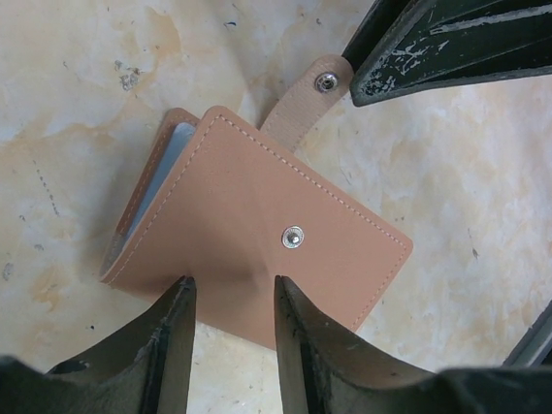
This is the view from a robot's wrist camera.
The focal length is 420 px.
> Does a forward move of 1 cm take the gripper's fingertips past the card holder at column 240, row 196?
No.
> In the photo, does the metal snap stud at column 294, row 235 need to be moved right or left to come in line with the stationary gripper?
Left.
> So, is the card holder at column 240, row 196 more than 5 cm away from the straight line the gripper's pointing along?
No.
